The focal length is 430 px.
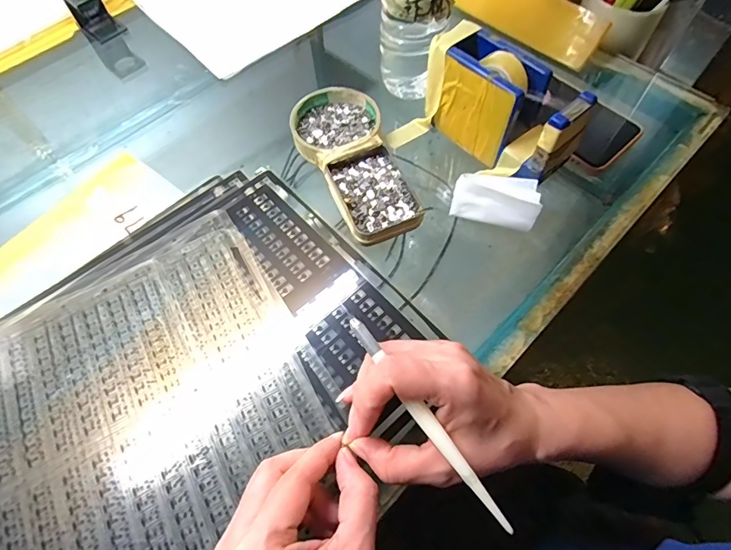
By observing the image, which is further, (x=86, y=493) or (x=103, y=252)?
(x=103, y=252)

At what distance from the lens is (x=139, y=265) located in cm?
35.4

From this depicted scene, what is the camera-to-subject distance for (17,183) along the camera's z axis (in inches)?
24.14

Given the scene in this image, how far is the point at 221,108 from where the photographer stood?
2.299 ft

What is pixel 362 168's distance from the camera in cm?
39.1

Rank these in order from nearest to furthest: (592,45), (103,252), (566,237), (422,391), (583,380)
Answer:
(422,391) < (103,252) < (592,45) < (566,237) < (583,380)

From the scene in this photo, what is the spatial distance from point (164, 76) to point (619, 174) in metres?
0.682

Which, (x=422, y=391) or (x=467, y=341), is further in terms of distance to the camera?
(x=467, y=341)

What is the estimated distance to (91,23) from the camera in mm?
520

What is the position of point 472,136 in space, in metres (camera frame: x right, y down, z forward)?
(0.095, -0.123, 0.382)

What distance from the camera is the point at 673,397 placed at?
0.955 ft

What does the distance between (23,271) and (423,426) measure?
351 millimetres

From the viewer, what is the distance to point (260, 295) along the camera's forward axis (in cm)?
33.6

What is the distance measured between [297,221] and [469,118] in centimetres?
17.4

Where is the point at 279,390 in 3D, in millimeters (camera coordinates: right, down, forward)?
(-61, 81, 301)

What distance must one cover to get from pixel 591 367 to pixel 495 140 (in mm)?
964

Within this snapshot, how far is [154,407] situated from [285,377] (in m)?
0.092

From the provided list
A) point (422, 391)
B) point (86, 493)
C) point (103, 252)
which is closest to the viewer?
point (422, 391)

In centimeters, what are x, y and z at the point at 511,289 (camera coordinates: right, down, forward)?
(17.9, 1.8, 52.4)

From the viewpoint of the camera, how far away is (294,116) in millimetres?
408

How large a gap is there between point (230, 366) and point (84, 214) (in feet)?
0.682

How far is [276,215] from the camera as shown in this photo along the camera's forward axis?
0.375m

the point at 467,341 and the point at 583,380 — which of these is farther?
the point at 583,380
